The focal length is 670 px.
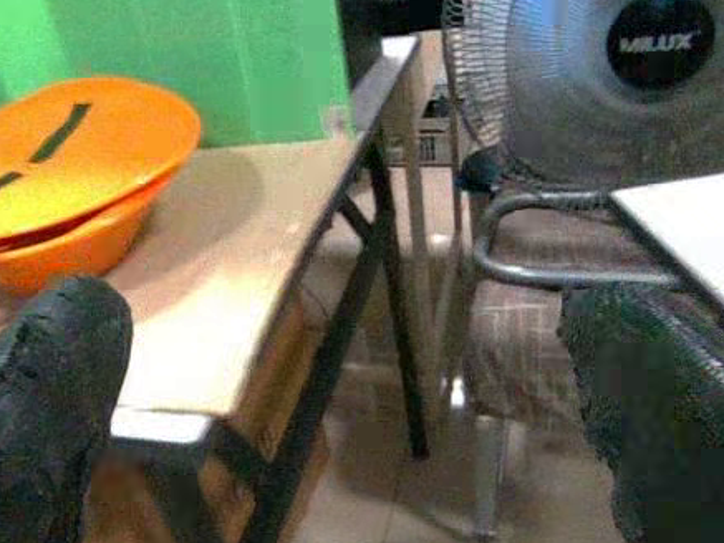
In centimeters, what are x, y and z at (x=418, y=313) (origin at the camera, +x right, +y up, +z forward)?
(8.2, -6.3, 101.1)

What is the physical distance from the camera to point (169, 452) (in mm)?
290

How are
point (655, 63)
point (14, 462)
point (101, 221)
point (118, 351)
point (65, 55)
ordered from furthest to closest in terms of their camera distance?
point (655, 63) > point (65, 55) > point (101, 221) > point (118, 351) > point (14, 462)

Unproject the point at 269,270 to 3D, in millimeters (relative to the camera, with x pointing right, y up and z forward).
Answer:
(-56, 0, 399)

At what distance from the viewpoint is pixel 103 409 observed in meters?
0.09

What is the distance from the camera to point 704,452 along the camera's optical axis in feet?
0.24

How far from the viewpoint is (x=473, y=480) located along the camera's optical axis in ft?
3.42

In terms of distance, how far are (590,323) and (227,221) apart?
402 mm

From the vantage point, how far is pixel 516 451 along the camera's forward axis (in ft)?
3.54

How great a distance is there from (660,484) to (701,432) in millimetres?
10

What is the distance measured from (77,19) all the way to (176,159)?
0.28 metres

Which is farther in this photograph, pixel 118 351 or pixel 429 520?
pixel 429 520

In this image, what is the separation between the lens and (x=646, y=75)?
2.357ft

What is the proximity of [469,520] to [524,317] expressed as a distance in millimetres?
362

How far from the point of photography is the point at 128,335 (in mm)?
98

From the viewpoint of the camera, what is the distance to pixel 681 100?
722 mm

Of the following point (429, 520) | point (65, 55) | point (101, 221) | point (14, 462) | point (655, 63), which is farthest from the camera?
point (429, 520)

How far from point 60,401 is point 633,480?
0.07 m

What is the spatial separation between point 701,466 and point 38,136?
516 mm

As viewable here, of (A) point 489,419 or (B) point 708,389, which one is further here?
(A) point 489,419

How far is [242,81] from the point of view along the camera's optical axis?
57.4 centimetres

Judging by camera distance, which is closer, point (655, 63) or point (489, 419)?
point (655, 63)

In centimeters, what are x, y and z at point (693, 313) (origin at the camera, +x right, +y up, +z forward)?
(4.0, -0.5, 8.5)
